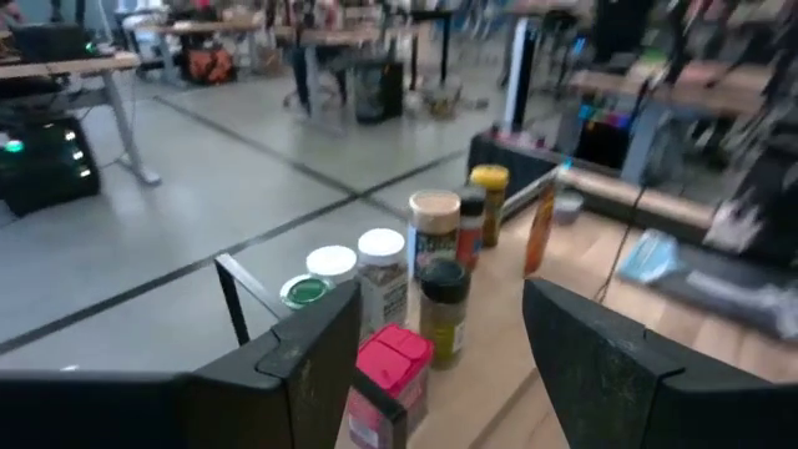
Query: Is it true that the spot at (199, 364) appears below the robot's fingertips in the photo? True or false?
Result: True.
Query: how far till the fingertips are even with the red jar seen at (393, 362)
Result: 0.154 metres forward.
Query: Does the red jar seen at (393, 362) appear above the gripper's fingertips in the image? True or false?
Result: False.
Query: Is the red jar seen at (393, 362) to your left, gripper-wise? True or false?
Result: True
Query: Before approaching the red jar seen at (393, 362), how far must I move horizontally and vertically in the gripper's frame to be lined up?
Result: 0.017 metres left / 0.143 metres down.
